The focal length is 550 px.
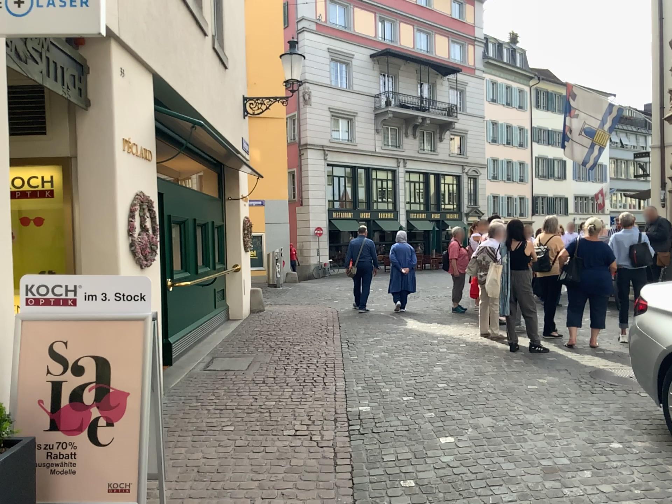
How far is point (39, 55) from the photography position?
3475mm

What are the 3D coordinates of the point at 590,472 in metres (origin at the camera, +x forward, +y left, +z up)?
(3.24, -1.52, -1.29)

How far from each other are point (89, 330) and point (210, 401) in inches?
96.7

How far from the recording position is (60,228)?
4348 mm

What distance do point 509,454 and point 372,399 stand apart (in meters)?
1.59

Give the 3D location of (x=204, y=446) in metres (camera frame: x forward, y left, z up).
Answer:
(3.91, 0.89, -1.37)

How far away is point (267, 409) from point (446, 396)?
1.56 meters

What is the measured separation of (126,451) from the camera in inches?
102

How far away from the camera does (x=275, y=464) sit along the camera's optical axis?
3617 mm

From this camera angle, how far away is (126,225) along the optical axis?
4.48 meters

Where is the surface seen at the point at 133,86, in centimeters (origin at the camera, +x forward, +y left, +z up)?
(459, 163, 137)

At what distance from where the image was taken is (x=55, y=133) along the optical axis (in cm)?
435

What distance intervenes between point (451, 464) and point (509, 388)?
5.54 feet

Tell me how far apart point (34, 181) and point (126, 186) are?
672 mm

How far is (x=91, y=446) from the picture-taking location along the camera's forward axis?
260 cm

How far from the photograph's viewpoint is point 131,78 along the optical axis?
4551 millimetres

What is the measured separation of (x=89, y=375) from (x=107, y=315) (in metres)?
0.30

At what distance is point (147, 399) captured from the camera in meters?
2.60
